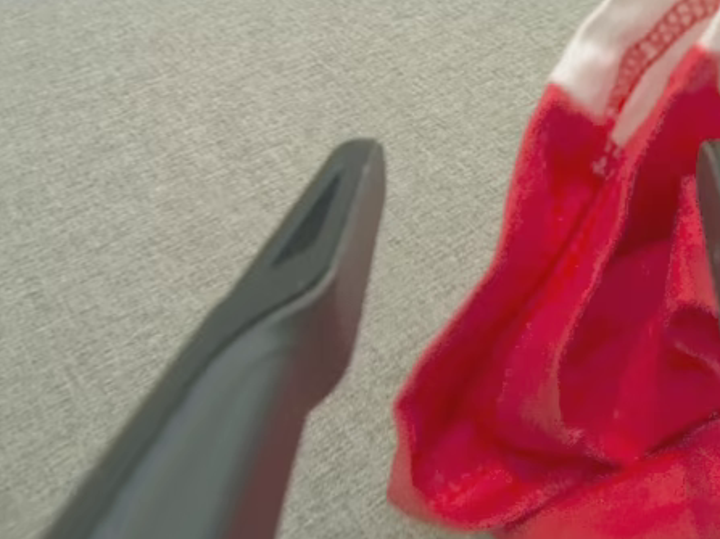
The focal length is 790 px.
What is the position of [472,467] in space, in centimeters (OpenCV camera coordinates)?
(1.9, 3.2, 13.7)

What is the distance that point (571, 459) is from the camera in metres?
0.133

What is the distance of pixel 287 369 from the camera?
0.081 metres

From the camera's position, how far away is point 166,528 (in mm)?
69

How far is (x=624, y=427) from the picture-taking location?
13.0 centimetres

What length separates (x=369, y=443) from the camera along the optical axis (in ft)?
0.597

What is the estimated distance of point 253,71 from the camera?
27.5 centimetres

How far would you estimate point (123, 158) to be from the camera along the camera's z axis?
247 mm

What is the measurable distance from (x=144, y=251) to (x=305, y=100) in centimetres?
7.5

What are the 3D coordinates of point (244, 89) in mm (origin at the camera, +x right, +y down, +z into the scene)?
(-38, -60, 268)

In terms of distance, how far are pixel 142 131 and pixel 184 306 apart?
7.4 centimetres

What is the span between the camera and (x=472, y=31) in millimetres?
292

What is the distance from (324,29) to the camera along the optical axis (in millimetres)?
295

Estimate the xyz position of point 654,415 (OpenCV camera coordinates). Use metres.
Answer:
(0.048, 0.025, 0.130)

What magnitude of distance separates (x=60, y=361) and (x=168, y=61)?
0.399ft
